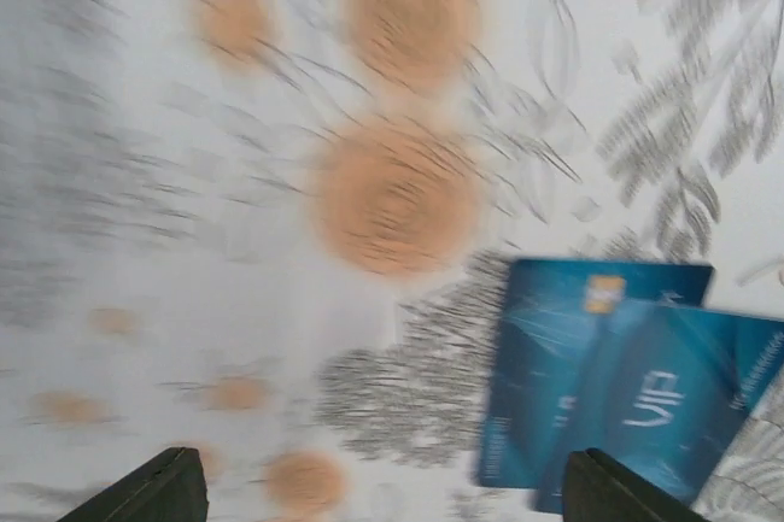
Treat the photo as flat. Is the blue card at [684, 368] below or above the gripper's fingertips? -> Above.
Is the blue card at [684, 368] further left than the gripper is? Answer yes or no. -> No
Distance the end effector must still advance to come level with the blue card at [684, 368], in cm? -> About 5.5cm.
